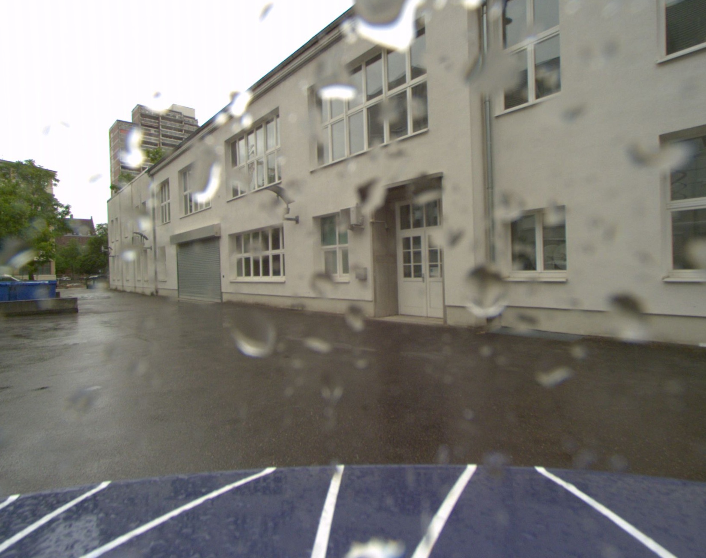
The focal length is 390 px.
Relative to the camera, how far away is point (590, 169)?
7.23 metres

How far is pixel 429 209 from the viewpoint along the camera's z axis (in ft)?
41.6

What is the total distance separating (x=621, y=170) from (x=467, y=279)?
334 centimetres

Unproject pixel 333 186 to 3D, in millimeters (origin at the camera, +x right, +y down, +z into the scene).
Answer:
(-603, -2814, 11823)

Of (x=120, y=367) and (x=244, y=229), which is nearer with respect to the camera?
(x=120, y=367)

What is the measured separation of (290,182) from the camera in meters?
13.5

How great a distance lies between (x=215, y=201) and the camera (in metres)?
18.6

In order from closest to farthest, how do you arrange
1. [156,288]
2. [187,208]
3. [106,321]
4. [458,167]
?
[458,167], [106,321], [187,208], [156,288]

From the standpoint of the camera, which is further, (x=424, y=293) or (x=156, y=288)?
(x=156, y=288)

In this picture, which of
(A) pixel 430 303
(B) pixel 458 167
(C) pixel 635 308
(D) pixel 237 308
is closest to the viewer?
(C) pixel 635 308

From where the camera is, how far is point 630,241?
22.4 ft

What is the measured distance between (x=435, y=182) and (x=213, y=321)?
8188 mm

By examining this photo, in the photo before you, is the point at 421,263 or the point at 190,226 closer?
the point at 421,263

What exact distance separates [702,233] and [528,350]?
3.74 meters

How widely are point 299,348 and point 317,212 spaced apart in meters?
5.71

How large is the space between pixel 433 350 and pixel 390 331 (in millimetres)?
2029

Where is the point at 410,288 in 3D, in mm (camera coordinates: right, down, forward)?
(1585, 236, 10914)

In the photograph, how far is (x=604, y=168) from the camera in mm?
7072

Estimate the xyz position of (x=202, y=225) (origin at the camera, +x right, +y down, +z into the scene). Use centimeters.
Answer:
(-777, -278, 1989)

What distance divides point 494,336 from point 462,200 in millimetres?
3009

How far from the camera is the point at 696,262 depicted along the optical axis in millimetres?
8234

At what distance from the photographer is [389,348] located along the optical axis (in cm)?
774

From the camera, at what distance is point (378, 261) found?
10828 mm
